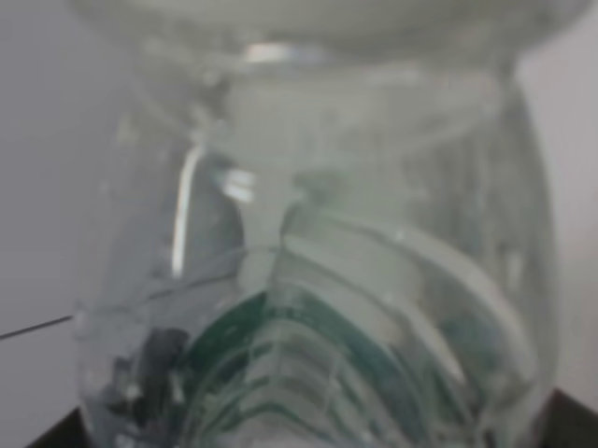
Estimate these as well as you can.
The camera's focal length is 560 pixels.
A string stretched from point (1, 179) to point (2, 193) would measure 0.7 cm.
Judging by eye, point (1, 179) is 27.5 cm from the camera.
The distance between the lens and point (2, 193) is 27.6 cm.
